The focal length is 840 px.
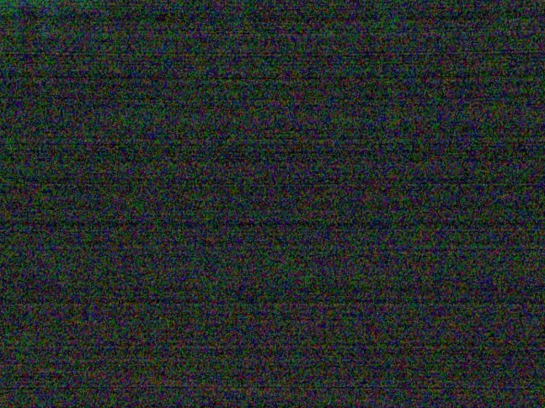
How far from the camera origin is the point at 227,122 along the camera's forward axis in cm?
4366

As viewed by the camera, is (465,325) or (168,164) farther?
(168,164)

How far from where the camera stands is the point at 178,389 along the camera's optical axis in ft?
39.7

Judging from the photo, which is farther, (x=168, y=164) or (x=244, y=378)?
(x=168, y=164)

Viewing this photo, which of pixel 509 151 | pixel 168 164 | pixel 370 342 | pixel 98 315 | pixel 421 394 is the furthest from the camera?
pixel 168 164

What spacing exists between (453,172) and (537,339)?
92.0 feet

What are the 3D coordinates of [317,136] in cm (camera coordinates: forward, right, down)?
(4393, 231, -333)

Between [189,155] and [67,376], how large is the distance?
27721 millimetres

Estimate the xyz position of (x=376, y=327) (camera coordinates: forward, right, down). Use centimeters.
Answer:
(1188, 146, 170)

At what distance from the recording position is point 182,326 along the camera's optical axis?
14136 mm

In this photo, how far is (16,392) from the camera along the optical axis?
11.8 m

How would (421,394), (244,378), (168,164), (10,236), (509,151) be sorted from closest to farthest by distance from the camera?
(421,394) < (244,378) < (509,151) < (168,164) < (10,236)

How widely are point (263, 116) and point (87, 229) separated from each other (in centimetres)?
1405

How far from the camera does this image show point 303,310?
518 inches

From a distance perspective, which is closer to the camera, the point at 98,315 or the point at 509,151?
the point at 98,315

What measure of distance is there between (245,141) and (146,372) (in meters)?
28.3

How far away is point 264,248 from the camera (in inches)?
1720

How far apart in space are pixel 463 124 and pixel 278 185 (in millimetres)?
11531

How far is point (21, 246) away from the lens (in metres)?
55.8

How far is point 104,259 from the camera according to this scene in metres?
51.5

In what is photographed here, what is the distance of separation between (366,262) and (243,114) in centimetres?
937

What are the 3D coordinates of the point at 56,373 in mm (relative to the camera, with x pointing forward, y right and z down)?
(14643, -3852, 2924)

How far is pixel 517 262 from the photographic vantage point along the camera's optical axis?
33654mm
